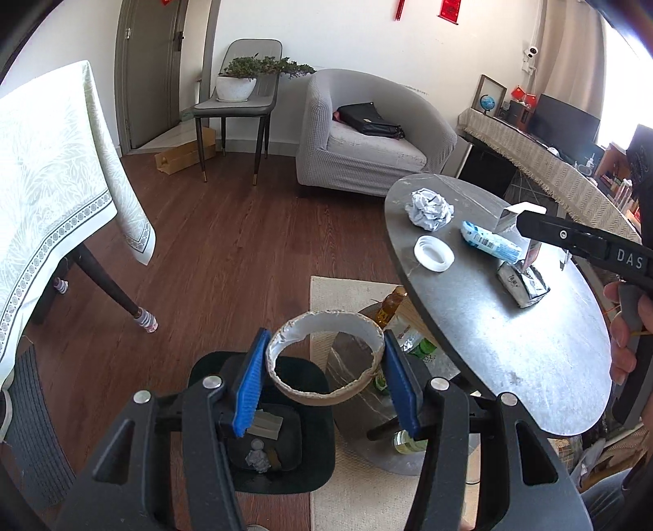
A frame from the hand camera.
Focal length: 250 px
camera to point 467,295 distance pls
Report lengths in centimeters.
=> 20.4 centimeters.
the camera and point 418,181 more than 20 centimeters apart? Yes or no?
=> Yes.
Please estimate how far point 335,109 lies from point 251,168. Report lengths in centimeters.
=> 61.5 centimeters.
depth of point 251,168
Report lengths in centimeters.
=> 139.6 centimeters.
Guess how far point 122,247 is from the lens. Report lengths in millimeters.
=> 806 millimeters.
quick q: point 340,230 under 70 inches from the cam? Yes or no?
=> Yes.
